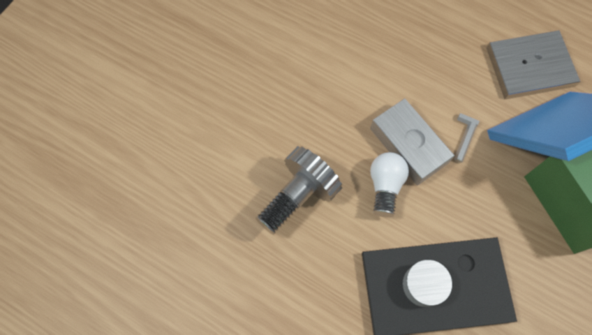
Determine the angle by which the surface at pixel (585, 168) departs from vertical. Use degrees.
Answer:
90
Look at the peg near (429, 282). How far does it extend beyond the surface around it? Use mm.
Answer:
17
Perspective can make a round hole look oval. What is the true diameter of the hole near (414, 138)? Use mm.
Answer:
17
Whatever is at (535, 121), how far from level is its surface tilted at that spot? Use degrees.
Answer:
56
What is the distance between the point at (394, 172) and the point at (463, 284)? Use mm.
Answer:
97
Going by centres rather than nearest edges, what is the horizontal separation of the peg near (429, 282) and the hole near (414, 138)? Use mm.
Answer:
113
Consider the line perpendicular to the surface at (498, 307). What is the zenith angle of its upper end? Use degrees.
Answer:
0
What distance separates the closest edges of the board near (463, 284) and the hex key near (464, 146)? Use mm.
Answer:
64
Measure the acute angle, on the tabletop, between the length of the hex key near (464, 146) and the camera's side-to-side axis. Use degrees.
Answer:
65
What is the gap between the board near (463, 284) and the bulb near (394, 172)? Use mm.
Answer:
24
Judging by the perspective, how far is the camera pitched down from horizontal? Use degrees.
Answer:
71
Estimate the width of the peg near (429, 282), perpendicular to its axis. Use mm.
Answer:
32
